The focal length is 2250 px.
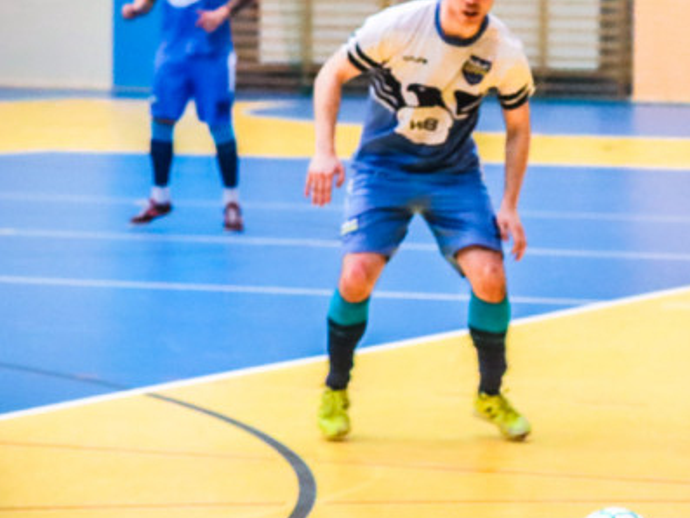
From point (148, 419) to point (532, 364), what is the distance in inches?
84.9

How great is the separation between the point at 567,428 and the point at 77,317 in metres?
3.72

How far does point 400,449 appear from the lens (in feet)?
27.0

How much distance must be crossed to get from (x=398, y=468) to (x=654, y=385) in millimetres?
2004

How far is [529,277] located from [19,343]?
144 inches

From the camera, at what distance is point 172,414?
348 inches

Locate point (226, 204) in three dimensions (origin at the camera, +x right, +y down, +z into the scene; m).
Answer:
(-0.81, -0.38, 15.71)

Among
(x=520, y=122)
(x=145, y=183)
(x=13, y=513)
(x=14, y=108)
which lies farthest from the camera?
(x=14, y=108)

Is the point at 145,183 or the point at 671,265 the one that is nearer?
the point at 671,265

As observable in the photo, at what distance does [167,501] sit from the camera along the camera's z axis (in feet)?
24.0

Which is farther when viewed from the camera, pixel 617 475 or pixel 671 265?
pixel 671 265

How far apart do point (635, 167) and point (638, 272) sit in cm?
726

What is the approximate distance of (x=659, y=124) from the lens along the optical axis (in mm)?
26461

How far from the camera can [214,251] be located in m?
14.5

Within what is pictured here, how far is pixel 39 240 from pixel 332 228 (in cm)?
221

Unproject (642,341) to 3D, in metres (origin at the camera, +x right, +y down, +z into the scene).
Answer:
(1.43, 0.40, 10.78)

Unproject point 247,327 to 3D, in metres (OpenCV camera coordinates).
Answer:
(-0.48, 0.34, 11.27)

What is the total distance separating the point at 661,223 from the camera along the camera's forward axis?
631 inches

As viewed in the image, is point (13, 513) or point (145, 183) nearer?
point (13, 513)

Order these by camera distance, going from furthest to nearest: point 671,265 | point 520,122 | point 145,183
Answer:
point 145,183
point 671,265
point 520,122

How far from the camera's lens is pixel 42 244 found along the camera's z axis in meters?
14.9

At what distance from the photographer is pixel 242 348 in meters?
10.6

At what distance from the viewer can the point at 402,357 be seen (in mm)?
10397
